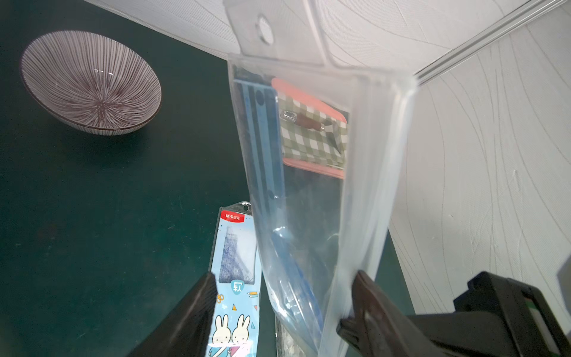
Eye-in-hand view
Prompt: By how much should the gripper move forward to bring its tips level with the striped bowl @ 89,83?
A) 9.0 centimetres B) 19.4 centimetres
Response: B) 19.4 centimetres

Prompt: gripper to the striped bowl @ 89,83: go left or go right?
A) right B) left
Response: B) left

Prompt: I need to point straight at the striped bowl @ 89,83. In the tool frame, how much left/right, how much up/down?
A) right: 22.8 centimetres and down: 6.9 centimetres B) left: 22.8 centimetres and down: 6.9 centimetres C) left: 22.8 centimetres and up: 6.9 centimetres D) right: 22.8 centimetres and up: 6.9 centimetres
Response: C) left: 22.8 centimetres and up: 6.9 centimetres

